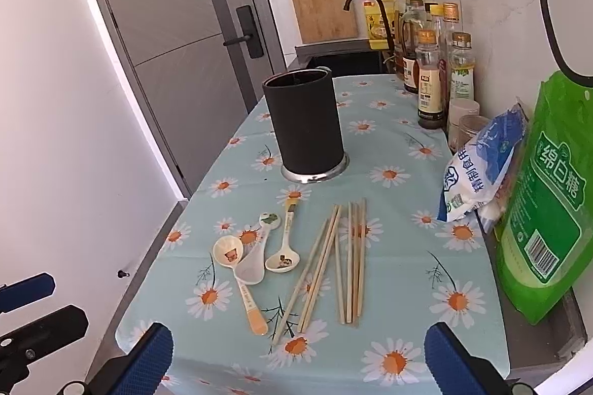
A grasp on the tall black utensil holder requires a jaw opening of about 4.0 in.
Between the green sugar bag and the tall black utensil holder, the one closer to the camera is the green sugar bag.
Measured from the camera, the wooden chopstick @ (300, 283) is 14.2 in away.
